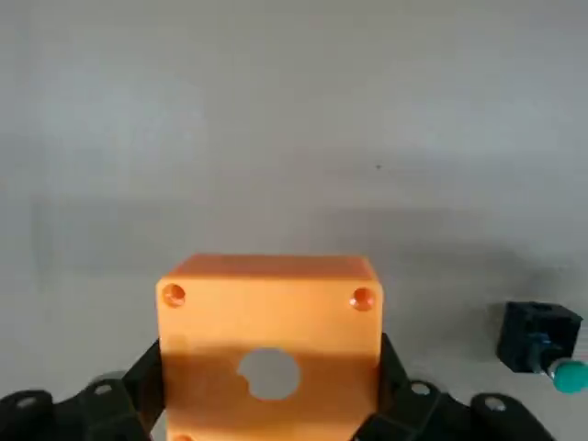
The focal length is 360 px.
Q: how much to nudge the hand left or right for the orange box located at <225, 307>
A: Left by 0.015 metres.
